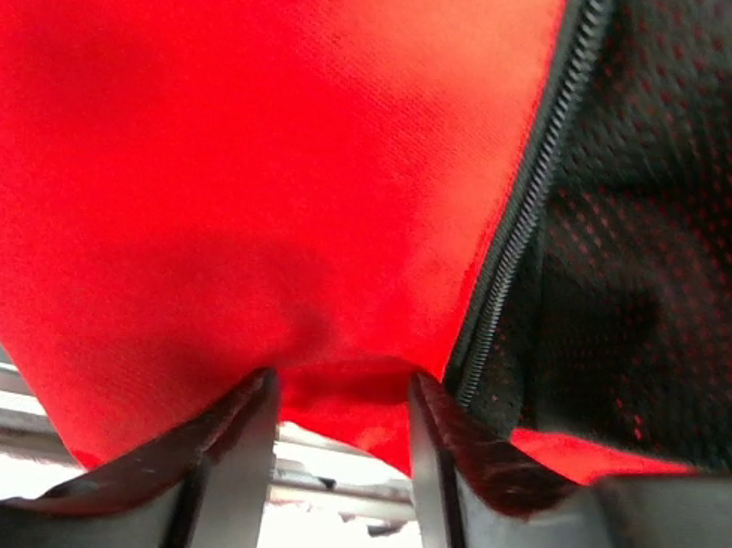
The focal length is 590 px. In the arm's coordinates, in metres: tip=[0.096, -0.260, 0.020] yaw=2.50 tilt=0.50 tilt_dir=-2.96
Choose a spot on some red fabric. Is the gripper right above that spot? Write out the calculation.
Red fabric: at (191, 170)
Spot straight below the gripper: (340, 381)
Error right in the image: about -0.029 m
Error up in the image: about 0.057 m
Image right, in the arm's axes = (cos(yaw), sin(yaw)) = (cos(2.50), sin(2.50)) = (-0.801, 0.598)
Image up, in the arm's axes = (-sin(yaw), cos(yaw)) = (-0.598, -0.801)
Move = error right * image right + error up * image up = -0.029 * (-0.801, 0.598) + 0.057 * (-0.598, -0.801) = (-0.011, -0.063) m
Goal = tip + move = (0.096, -0.260) + (-0.011, -0.063) = (0.085, -0.323) m
Length of the move = sqrt((-0.011)^2 + (-0.063)^2) = 0.064 m
Lined up (within 0.02 m)? 0.064 >= 0.02, so no
